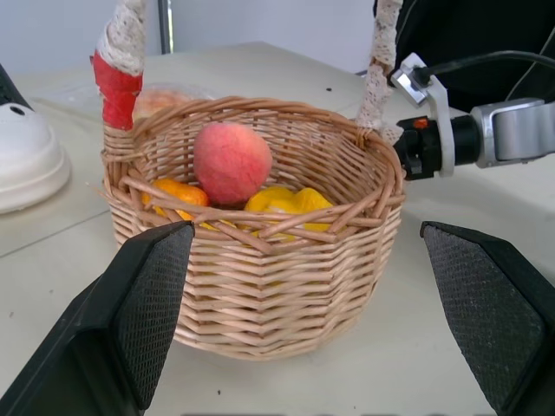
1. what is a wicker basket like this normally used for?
it's normally used for holding and carrying things like fruit.
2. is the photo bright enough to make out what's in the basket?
yes, it's well lit and the things in the basket are easy to see.
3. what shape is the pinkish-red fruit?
it's roughly round, like a ball.
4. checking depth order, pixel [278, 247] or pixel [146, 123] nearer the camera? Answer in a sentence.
Looking at pixel [278, 247] and pixel [146, 123], the camera sits closer to pixel [278, 247].
